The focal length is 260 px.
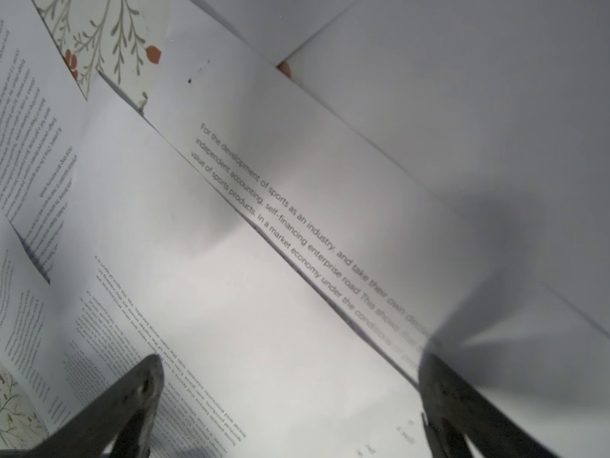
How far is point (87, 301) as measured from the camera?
0.182 metres

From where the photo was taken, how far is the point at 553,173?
0.232 feet

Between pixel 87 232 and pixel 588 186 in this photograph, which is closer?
pixel 588 186

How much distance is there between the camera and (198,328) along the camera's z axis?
14.2 cm

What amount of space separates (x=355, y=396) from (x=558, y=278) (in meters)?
0.082

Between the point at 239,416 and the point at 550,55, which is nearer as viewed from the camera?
the point at 550,55

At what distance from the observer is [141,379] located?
77 millimetres

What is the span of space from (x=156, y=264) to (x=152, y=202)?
3.4 centimetres

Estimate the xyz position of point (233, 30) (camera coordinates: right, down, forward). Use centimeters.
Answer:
(-2.7, -6.9, 9.3)

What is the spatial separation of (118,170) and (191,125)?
2.32 inches

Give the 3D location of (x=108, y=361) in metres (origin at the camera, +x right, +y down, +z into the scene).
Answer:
(-0.153, 0.096, 0.194)

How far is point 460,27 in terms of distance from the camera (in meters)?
0.070

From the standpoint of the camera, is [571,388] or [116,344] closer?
[571,388]

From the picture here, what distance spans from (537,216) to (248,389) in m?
0.142

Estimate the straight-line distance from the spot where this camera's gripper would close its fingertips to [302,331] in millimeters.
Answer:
21

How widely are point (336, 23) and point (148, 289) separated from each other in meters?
0.158

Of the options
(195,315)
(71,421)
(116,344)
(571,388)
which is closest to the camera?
(71,421)

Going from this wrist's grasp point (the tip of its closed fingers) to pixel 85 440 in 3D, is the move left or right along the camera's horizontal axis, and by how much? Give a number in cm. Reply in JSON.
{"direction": "left", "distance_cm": 4.4}

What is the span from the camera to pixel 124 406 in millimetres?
69

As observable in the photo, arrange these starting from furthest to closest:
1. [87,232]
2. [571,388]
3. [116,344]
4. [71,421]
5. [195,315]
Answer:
[116,344], [87,232], [195,315], [571,388], [71,421]

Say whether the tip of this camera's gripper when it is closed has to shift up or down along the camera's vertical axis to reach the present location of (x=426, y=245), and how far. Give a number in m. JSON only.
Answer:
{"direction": "up", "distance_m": 0.043}

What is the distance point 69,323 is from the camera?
20.1cm

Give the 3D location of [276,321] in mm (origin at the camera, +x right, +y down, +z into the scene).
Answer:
(-13, 40, 119)

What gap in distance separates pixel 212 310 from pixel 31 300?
0.220 m

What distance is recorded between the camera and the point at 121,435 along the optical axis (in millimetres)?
76

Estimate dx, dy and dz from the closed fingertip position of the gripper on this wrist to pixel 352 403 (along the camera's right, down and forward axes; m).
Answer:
(0.026, 0.023, 0.019)

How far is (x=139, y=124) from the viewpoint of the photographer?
0.122 m
